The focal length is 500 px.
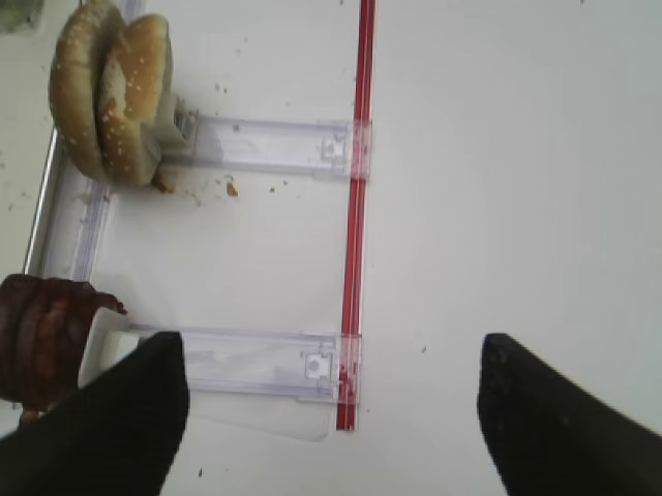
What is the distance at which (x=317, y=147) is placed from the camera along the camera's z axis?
0.331 meters

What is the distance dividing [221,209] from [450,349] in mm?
164

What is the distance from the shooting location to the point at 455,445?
285 mm

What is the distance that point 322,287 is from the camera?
1.008ft

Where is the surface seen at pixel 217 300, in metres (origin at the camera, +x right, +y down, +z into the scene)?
(-0.070, 0.041, 0.304)

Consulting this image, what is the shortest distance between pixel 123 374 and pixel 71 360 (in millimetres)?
169

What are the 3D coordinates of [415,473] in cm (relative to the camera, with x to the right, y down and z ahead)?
(4.5, 13.3, 28.1)

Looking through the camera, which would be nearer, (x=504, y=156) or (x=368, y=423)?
(x=368, y=423)

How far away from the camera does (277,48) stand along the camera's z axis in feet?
1.147

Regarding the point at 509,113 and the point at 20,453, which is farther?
the point at 509,113

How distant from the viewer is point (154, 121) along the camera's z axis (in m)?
0.258

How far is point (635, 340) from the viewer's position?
304mm

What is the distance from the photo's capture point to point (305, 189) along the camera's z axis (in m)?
0.324

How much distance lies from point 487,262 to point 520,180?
0.061 meters

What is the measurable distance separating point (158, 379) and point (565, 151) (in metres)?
0.311

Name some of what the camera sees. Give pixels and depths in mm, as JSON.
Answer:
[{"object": "patties", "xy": [42, 342], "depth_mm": 234}]

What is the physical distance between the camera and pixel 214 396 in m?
0.289

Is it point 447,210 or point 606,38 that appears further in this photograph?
point 606,38
